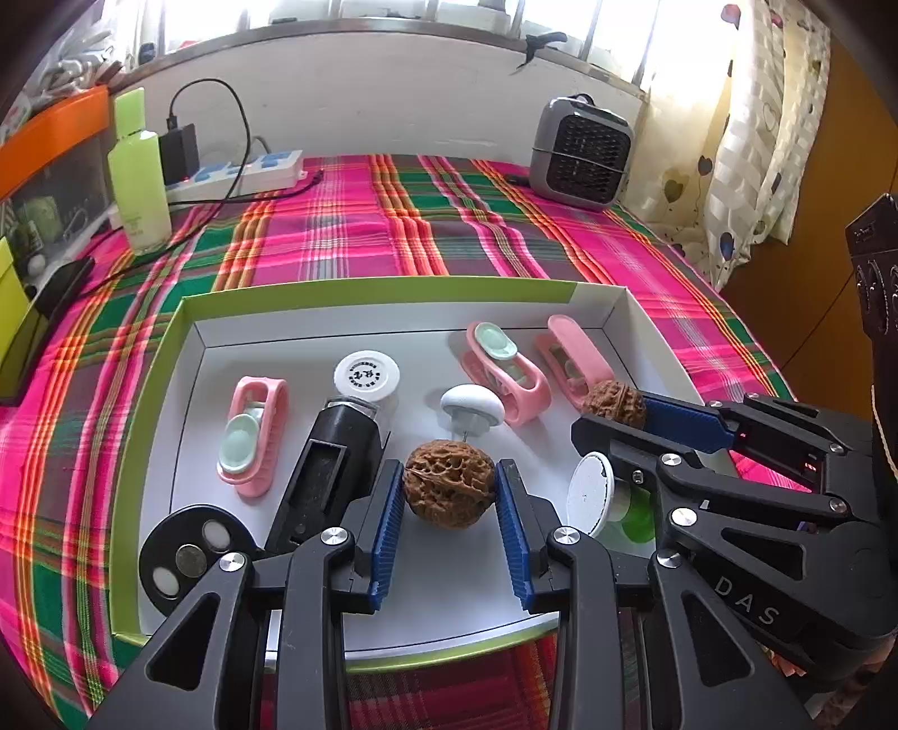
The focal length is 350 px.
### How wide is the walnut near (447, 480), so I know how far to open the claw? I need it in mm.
Probably around 29 mm.

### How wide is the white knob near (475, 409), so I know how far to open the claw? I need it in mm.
Probably around 20 mm.

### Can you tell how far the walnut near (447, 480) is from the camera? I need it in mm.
It's roughly 103 mm from the lens.

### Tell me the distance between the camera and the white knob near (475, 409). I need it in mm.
132 mm, roughly.

